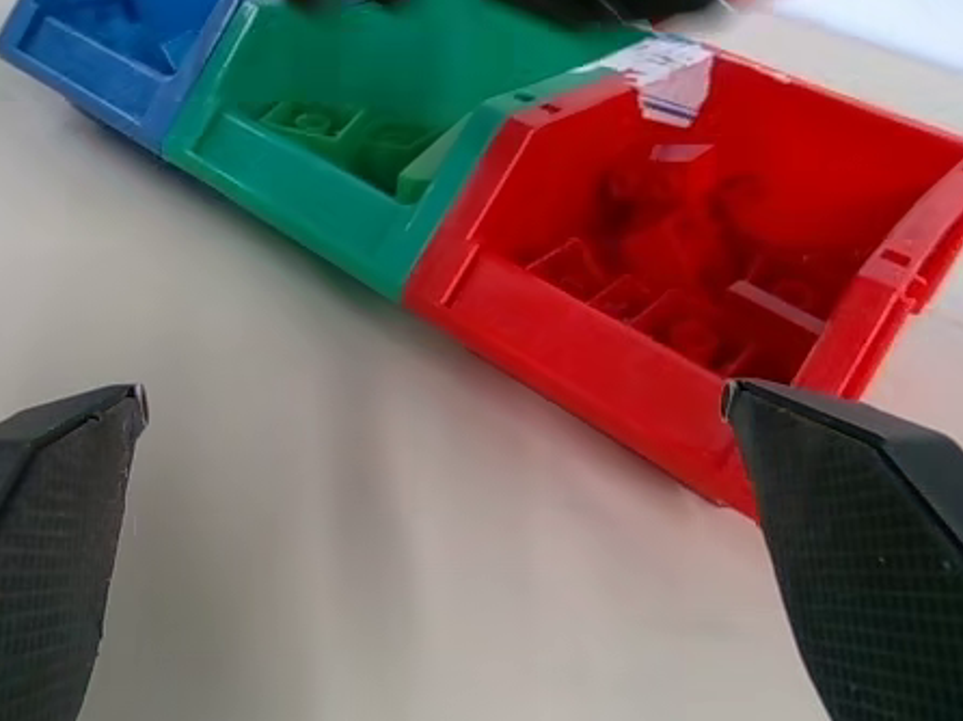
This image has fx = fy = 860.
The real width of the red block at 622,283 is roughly 12.0 cm.
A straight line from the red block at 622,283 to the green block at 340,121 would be 13.3 cm long.
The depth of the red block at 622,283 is 26.9 cm.
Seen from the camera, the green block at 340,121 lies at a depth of 33.4 cm.
